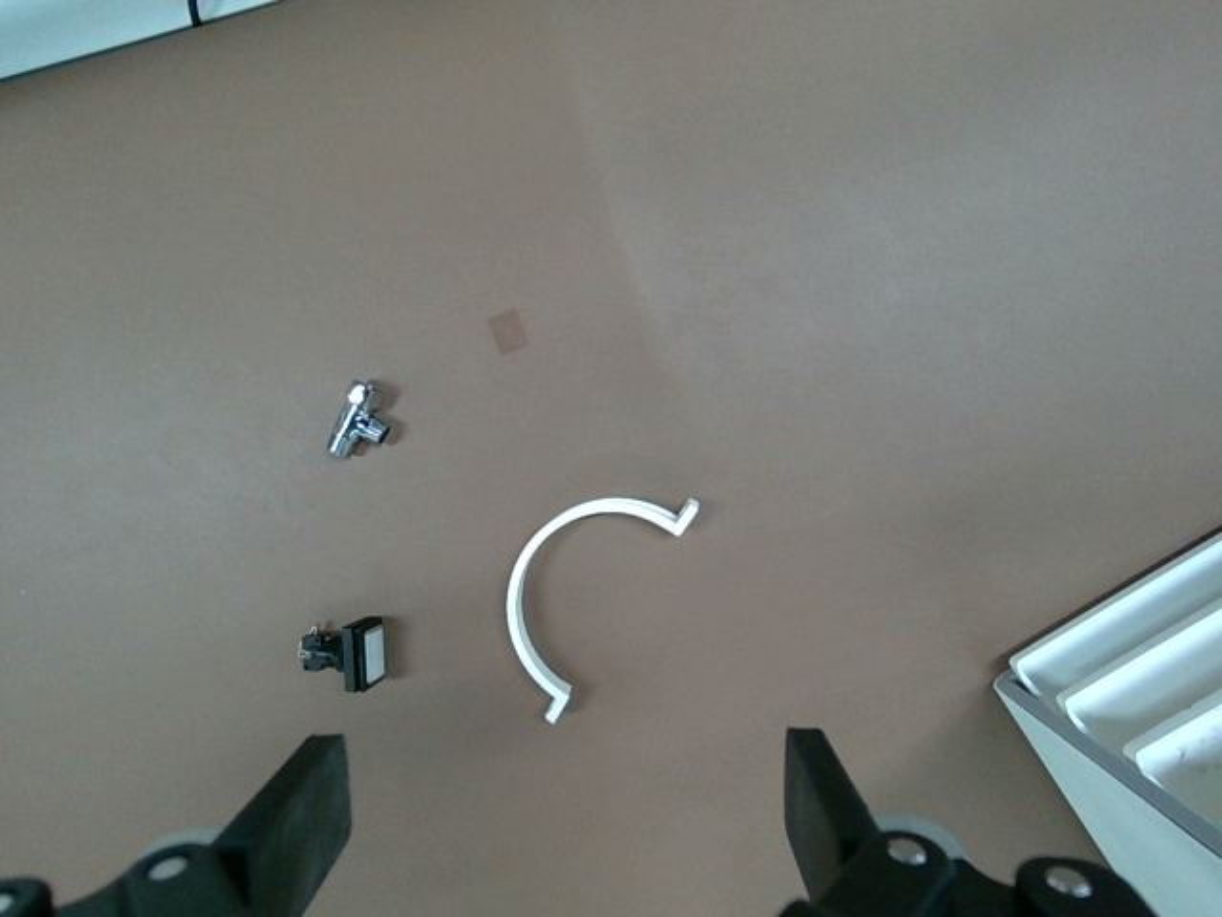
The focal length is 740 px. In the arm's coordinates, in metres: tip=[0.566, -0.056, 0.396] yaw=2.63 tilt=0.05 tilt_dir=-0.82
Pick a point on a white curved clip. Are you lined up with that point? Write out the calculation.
White curved clip: at (655, 514)
Spot straight below the gripper: (627, 511)
Offset right in the image ≈ 0.021 m
Offset up in the image ≈ -0.002 m
Image right, in the arm's axes = (cos(yaw), sin(yaw)) = (cos(2.63), sin(2.63)) = (-0.872, 0.490)
Image up, in the arm's axes = (-sin(yaw), cos(yaw)) = (-0.490, -0.872)
Move = offset right × image right + offset up × image up = 0.021 × (-0.872, 0.490) + (-0.002) × (-0.490, -0.872) = (-0.017, 0.012) m
Goal = tip + move = (0.566, -0.056) + (-0.017, 0.012) = (0.549, -0.044) m
Length of the move = √((-0.017)² + 0.012²) = 0.021 m
Lined up (within 0.02 m)? 0.021 ≥ 0.02, so no
